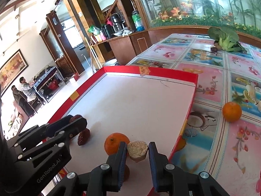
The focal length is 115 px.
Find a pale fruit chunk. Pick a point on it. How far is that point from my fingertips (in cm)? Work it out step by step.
Where the fingertips would meet: at (138, 146), depth ~ 12.9 cm
Pale fruit chunk: at (137, 150), depth ~ 11.1 cm
Ahead = object depth - fingertip depth = 11.1 - 12.9 = -1.8 cm
Right of the fingertips ~ -0.1 cm
Down from the fingertips ~ -0.2 cm
Total distance = sqrt(ahead**2 + right**2 + down**2) = sqrt((-1.8)**2 + (-0.1)**2 + (-0.2)**2) = 1.8 cm
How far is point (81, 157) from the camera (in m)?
0.15
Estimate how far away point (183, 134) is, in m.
0.14
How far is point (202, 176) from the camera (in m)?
0.06
